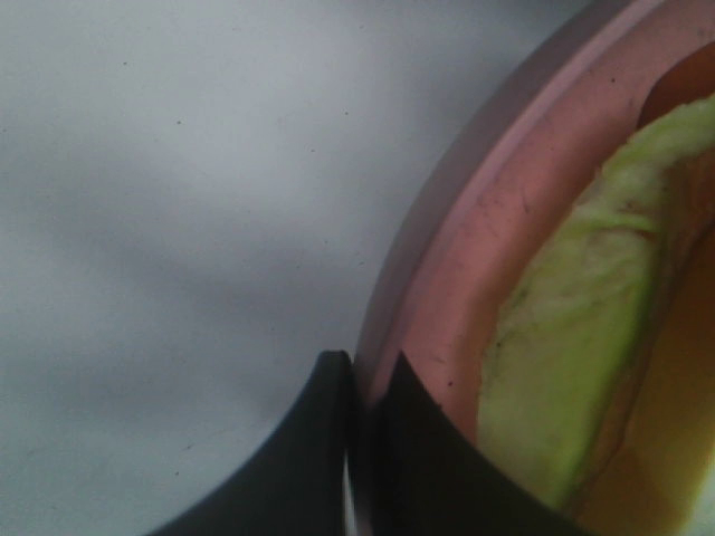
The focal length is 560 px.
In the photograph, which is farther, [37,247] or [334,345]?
[334,345]

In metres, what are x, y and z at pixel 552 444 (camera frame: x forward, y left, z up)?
(0.128, -0.045, -0.045)

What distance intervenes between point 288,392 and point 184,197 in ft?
0.36

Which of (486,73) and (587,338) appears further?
(486,73)

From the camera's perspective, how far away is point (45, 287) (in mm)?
216

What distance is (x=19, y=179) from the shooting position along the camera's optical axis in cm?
20.0

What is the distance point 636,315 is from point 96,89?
0.606ft

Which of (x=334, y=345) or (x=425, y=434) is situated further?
(x=334, y=345)

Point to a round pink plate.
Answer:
[447,280]

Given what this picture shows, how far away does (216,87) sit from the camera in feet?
0.69

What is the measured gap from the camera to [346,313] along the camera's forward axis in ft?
0.88

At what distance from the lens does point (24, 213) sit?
20.4 cm

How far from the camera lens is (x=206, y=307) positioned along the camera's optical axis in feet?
0.79

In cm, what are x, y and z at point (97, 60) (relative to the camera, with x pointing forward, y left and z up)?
(19.6, 9.0, 6.5)

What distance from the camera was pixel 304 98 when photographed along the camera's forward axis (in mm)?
225

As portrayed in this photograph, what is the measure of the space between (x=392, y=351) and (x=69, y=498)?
0.728 ft

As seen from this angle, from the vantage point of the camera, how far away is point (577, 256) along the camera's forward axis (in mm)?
123

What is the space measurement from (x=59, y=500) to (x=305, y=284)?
5.69 inches
